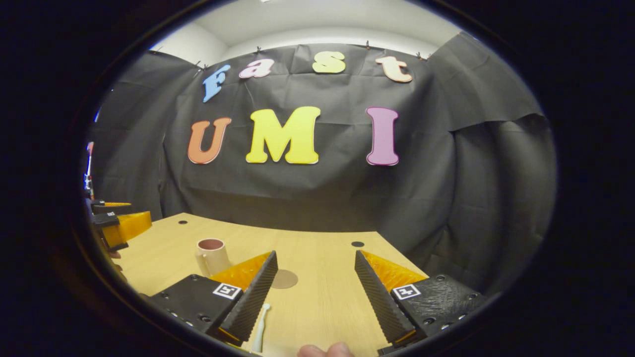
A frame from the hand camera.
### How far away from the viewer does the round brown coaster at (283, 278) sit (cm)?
34.3cm

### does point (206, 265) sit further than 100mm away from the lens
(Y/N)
Y

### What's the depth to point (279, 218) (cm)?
70.5cm

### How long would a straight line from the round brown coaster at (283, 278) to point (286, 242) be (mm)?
245mm

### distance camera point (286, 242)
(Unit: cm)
58.4cm

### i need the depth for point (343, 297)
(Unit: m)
0.273m

